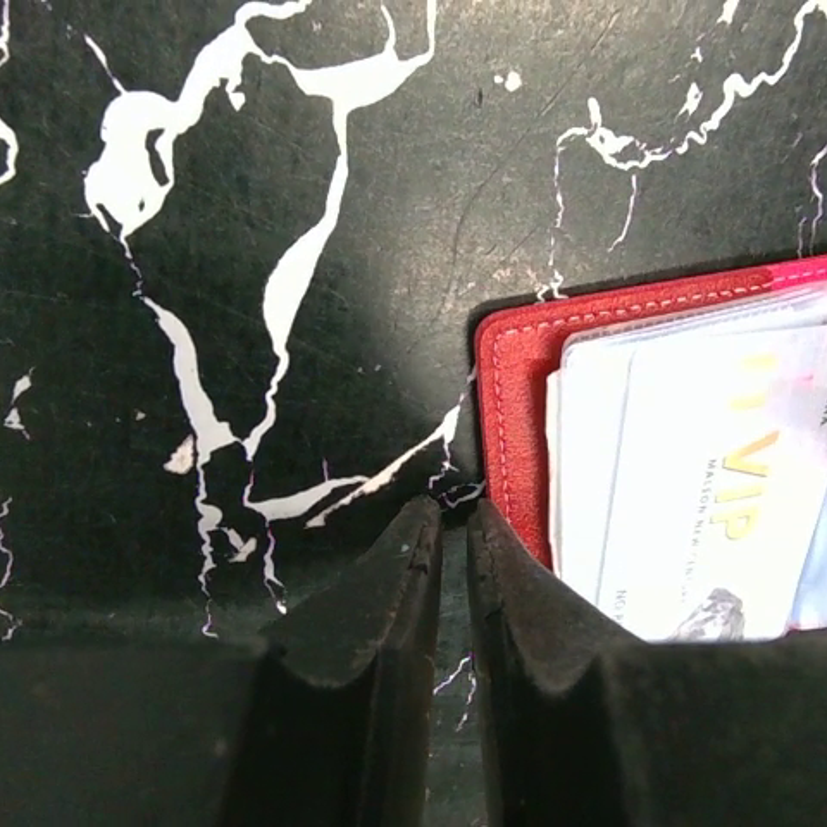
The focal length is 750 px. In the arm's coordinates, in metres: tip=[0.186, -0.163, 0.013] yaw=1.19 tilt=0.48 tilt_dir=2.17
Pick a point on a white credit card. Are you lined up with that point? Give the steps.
White credit card: pixel (736, 412)
Spot straight below the gripper: (449, 506)
Error right in the image ≈ 0.056 m
Error up in the image ≈ 0.018 m
Image right, in the arm's axes = (cos(yaw), sin(yaw)) = (cos(1.19), sin(1.19)) = (0.372, 0.928)
Image up, in the arm's axes = (-sin(yaw), cos(yaw)) = (-0.928, 0.372)
Move = error right · image right + error up · image up = 0.056 · (0.372, 0.928) + 0.018 · (-0.928, 0.372) = (0.004, 0.059) m
Goal = tip + move = (0.186, -0.163) + (0.004, 0.059) = (0.190, -0.104) m
Distance to move = √(0.004² + 0.059²) = 0.059 m
Lined up (within 0.02 m)? 0.059 ≥ 0.02, so no
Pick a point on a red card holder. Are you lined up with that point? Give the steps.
Red card holder: pixel (522, 335)
Spot straight below the gripper: (449, 506)
Error right in the image ≈ 0.013 m
Error up in the image ≈ 0.037 m
Image right, in the arm's axes = (cos(yaw), sin(yaw)) = (cos(1.19), sin(1.19)) = (0.372, 0.928)
Image up, in the arm's axes = (-sin(yaw), cos(yaw)) = (-0.928, 0.372)
Move = error right · image right + error up · image up = 0.013 · (0.372, 0.928) + 0.037 · (-0.928, 0.372) = (-0.029, 0.026) m
Goal = tip + move = (0.186, -0.163) + (-0.029, 0.026) = (0.157, -0.137) m
Distance to move = √((-0.029)² + 0.026²) = 0.039 m
Lined up (within 0.02 m)? 0.039 ≥ 0.02, so no
